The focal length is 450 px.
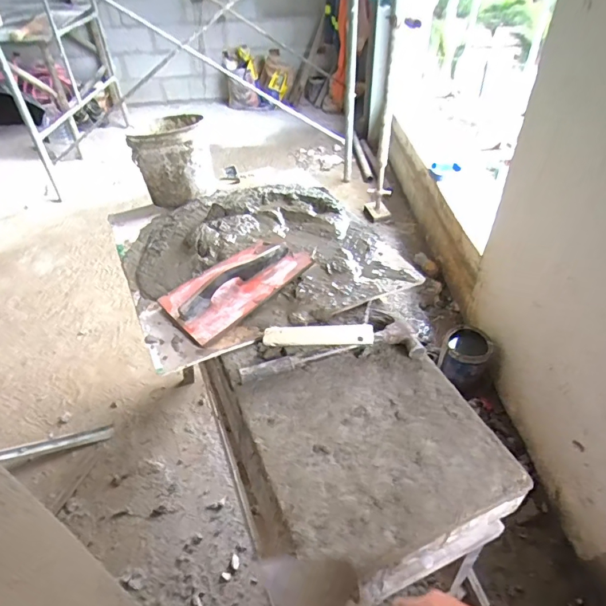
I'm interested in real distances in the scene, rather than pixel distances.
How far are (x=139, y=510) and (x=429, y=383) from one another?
1133 mm

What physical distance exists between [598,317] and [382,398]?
71.6cm

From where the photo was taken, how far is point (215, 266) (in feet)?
3.02

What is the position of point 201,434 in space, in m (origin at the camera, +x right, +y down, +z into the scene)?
(-0.365, 0.474, 1.610)

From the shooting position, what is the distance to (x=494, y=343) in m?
1.60

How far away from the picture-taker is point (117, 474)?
1510 mm

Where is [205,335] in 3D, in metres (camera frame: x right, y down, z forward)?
(-0.178, 0.060, 0.812)

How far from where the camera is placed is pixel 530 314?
1383mm

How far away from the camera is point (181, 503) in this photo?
1.43 meters

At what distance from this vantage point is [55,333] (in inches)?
80.57

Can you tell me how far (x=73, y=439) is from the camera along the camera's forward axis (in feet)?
5.23

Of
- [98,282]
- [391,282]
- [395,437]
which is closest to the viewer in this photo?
[395,437]

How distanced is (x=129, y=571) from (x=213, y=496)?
0.30 meters

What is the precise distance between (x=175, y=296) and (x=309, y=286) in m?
0.27

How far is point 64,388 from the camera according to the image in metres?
1.80

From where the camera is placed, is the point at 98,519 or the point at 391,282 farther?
the point at 98,519

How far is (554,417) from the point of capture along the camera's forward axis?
133.7 centimetres

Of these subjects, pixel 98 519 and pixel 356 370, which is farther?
pixel 98 519

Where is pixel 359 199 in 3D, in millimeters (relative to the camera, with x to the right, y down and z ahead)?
(369, -673, 2887)

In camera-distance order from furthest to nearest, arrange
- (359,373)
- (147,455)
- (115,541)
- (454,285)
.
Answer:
(454,285) > (147,455) > (115,541) > (359,373)

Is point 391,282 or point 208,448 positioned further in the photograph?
point 208,448

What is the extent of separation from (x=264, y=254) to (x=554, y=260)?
79.4 cm

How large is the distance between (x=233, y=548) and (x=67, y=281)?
167.5cm
